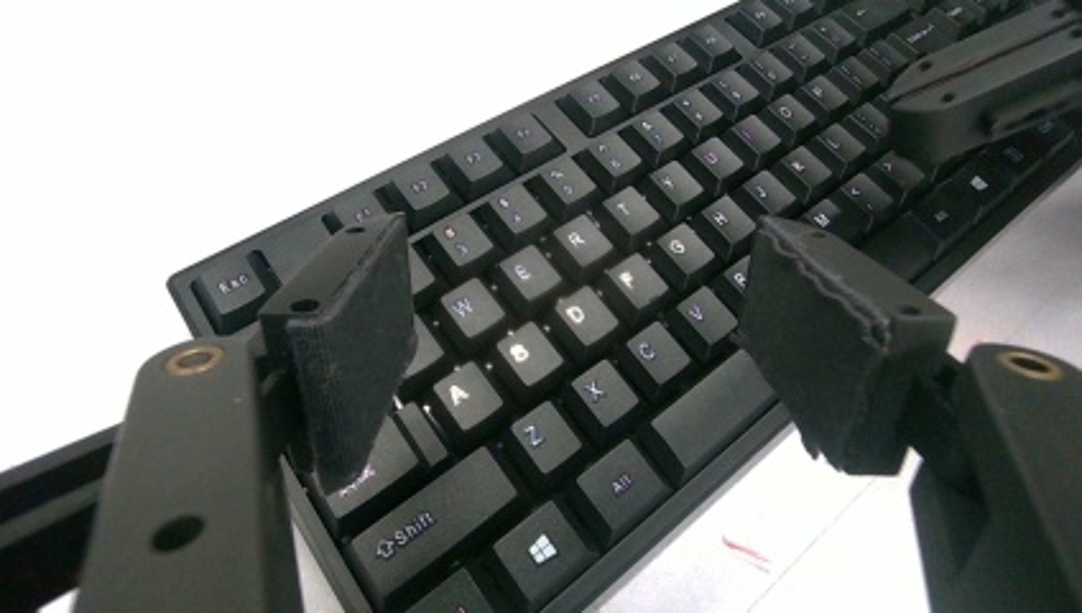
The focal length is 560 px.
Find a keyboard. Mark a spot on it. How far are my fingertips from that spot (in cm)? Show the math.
Where the fingertips would meet: at (565, 282), depth ~ 10.8 cm
Keyboard: at (588, 409), depth ~ 13.8 cm
Ahead = object depth - fingertip depth = 13.8 - 10.8 = 3.0 cm
Right of the fingertips ~ 0.7 cm
Down from the fingertips ~ 3.0 cm
Total distance = sqrt(ahead**2 + right**2 + down**2) = sqrt(3.0**2 + 0.7**2 + 3.0**2) = 4.3 cm
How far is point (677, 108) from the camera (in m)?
0.185
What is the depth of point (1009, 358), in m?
0.068
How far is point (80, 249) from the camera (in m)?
0.164
